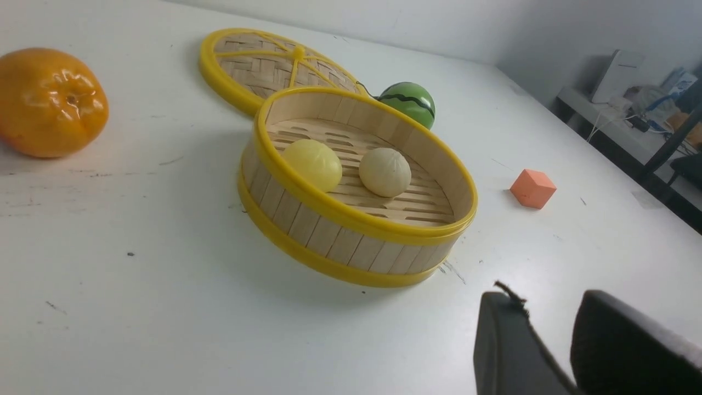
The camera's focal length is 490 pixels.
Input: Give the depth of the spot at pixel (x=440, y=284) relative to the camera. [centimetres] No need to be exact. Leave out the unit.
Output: 47
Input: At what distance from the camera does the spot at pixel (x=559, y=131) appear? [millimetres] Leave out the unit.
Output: 1014
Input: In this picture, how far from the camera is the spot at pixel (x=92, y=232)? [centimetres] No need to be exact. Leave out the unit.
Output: 35
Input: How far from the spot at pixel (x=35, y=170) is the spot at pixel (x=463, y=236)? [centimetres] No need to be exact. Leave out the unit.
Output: 40
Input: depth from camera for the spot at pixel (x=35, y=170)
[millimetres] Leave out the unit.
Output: 372
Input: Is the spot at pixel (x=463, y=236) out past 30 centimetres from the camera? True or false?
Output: True.
